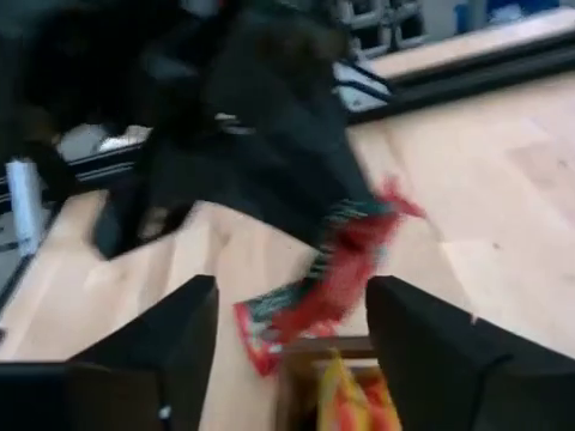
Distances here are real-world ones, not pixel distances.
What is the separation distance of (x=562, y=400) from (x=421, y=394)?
1.35 inches

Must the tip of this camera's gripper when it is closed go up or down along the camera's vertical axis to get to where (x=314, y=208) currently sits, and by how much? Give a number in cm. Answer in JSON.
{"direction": "up", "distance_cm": 2.1}

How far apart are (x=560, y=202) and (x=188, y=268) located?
12.46 inches

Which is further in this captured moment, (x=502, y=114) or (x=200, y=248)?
(x=502, y=114)

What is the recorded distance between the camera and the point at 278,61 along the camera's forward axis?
0.128 metres

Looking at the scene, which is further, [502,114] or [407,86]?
[407,86]

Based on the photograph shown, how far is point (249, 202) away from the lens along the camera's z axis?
144mm

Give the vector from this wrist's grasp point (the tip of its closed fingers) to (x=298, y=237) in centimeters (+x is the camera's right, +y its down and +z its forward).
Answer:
(0.3, -1.1, 3.3)

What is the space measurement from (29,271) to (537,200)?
49.9cm

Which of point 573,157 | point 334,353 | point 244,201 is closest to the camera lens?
point 244,201

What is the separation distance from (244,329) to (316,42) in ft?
0.715

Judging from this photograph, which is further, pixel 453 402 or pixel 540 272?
pixel 540 272

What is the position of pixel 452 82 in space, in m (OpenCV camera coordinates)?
(0.194, -0.158, 0.477)

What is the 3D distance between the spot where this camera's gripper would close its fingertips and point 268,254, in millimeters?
242

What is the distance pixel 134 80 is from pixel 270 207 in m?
0.064

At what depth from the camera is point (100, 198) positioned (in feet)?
1.600

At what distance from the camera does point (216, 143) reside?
140 millimetres

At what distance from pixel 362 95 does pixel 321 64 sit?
1.174 ft

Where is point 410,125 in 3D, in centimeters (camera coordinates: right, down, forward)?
(14.0, -10.4, 46.0)

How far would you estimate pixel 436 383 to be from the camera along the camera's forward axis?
0.074 metres

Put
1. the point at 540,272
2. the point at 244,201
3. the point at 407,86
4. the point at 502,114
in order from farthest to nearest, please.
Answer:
the point at 407,86 → the point at 502,114 → the point at 540,272 → the point at 244,201

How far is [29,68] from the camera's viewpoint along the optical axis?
0.317 feet

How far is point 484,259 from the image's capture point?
30.1 centimetres

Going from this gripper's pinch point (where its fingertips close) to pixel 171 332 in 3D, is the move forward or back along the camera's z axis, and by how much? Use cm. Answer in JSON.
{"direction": "back", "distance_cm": 4.2}

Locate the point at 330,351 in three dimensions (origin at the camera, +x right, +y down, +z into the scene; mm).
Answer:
(21, 70, 201)

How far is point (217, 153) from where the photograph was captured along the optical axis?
141 millimetres

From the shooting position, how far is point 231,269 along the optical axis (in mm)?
345
